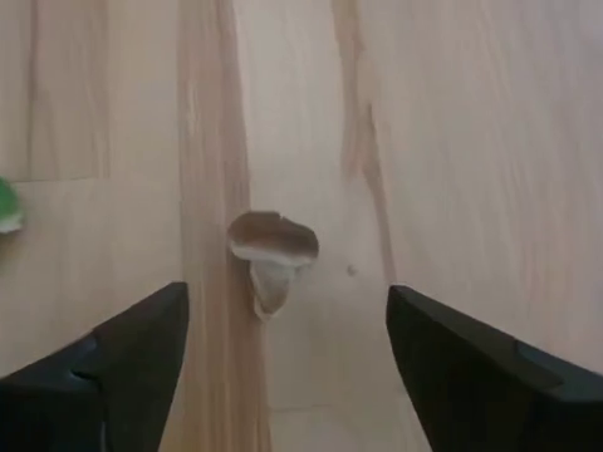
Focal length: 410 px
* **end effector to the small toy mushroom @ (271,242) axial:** 1.2 centimetres
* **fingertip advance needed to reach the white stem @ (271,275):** 1.0 centimetres
